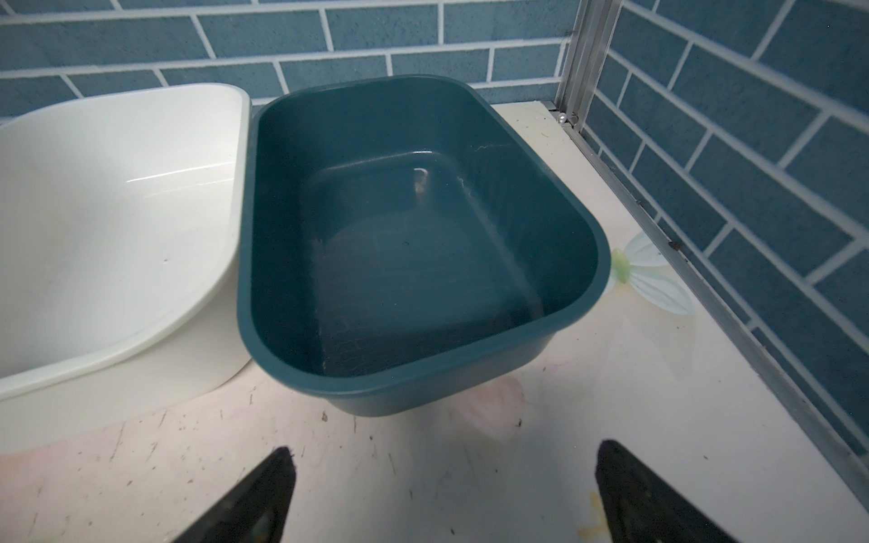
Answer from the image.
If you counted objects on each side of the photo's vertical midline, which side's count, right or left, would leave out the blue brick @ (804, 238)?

left

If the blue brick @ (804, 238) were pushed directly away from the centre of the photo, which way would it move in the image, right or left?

right

